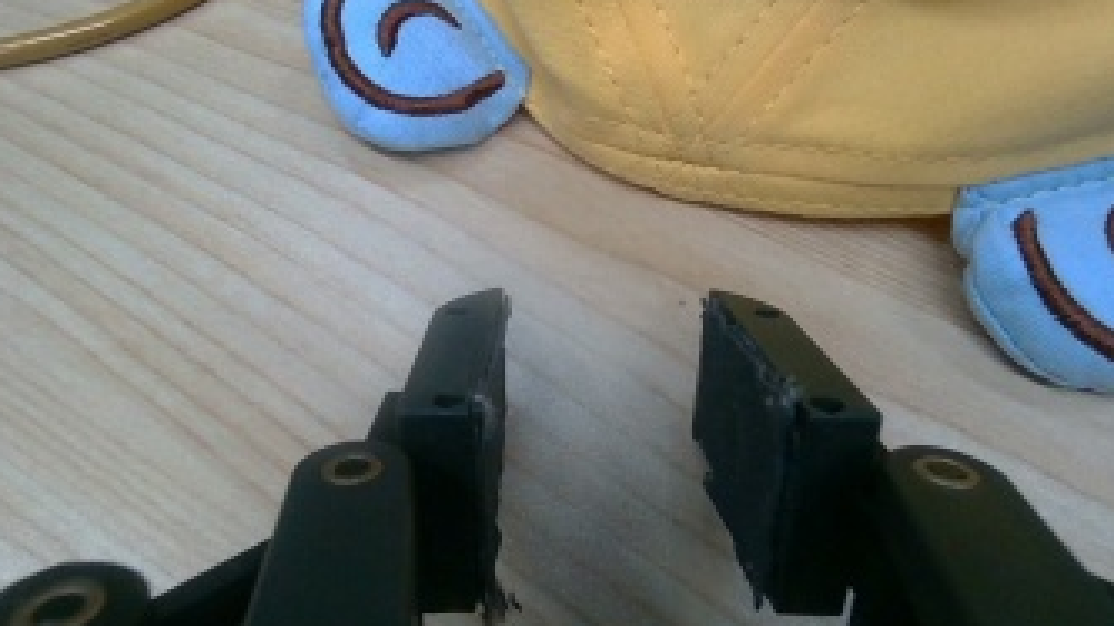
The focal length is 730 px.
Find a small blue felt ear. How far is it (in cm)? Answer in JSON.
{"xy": [419, 71], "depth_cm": 13.2}
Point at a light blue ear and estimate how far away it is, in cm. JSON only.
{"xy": [1095, 242], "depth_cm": 10.7}
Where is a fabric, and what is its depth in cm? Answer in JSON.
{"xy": [814, 68], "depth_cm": 11.5}
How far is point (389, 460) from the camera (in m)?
0.069
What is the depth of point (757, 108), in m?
0.119
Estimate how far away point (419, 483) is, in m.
0.073
